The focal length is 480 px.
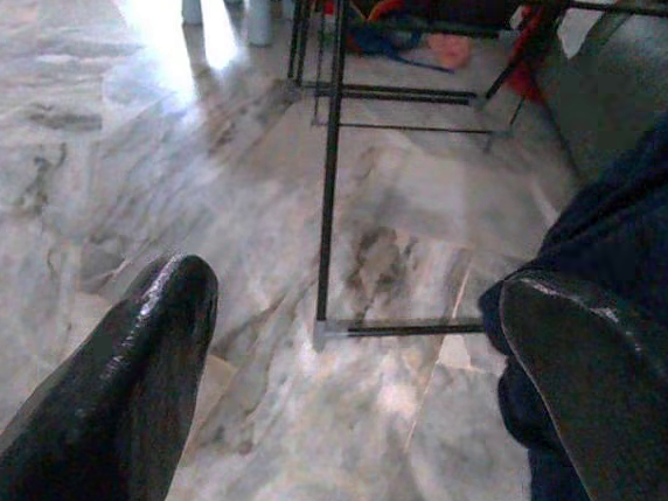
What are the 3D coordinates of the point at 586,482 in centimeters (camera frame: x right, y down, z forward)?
(4.3, 3.9, 7.9)

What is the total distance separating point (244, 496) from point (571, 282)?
675mm

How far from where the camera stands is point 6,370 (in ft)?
2.372

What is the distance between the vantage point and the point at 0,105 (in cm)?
112.1

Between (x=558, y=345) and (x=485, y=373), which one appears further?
(x=485, y=373)

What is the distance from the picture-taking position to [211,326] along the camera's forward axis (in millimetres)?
102

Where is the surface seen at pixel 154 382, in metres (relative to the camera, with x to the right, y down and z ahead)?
(-0.026, 0.019, 0.067)

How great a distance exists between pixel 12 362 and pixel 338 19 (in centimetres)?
69.2

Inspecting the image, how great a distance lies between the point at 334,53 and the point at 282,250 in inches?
17.28

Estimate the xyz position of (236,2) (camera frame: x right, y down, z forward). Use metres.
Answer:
(-0.327, -0.829, 1.603)

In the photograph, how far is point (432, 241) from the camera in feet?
3.258

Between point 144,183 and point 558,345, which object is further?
point 144,183

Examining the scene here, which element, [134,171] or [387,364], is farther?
[134,171]

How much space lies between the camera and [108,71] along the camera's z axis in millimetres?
1263

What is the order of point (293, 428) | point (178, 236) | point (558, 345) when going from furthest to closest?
point (178, 236) → point (293, 428) → point (558, 345)

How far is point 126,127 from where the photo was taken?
1.124 meters

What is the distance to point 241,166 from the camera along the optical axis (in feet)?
3.549

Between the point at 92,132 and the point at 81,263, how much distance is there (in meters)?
0.387

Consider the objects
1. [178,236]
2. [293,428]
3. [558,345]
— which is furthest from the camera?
[178,236]

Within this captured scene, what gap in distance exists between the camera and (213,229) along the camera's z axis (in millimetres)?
950

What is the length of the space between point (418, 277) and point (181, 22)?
3.694 feet

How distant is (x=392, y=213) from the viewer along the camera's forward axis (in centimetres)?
103.1

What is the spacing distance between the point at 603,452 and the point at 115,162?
1.123 metres
